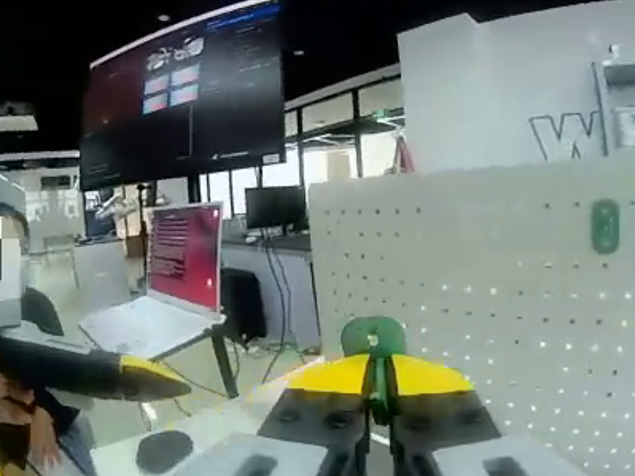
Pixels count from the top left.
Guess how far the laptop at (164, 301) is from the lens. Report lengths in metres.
0.801 m
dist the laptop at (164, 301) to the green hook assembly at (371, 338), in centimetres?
80.7 cm
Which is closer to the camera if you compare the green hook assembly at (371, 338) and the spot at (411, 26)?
the green hook assembly at (371, 338)
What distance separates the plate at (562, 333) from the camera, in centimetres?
23.3 cm
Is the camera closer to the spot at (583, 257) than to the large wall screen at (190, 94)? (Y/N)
Y
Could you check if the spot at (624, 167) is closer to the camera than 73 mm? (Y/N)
N
